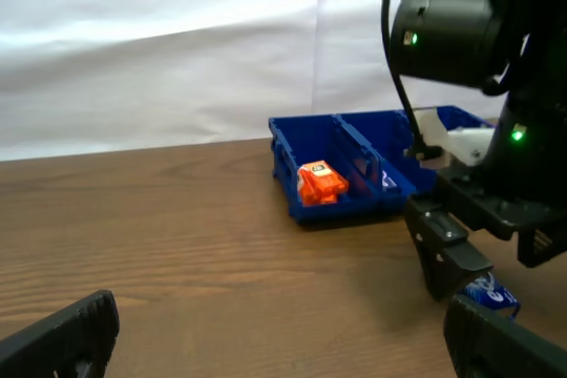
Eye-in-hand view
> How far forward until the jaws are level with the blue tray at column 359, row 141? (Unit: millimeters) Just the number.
328
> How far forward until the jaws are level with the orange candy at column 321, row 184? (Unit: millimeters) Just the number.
301
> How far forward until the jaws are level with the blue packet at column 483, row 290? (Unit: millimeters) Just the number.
159
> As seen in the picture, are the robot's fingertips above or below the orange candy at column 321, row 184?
Below
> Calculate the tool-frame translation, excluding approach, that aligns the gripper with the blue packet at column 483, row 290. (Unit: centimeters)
16.8 right and 13.0 down
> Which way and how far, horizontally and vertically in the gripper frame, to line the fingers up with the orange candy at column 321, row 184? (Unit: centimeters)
3.8 right and 10.2 down
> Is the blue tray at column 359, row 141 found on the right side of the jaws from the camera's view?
Yes
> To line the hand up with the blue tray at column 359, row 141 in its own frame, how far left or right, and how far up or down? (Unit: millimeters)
82 right and 57 down
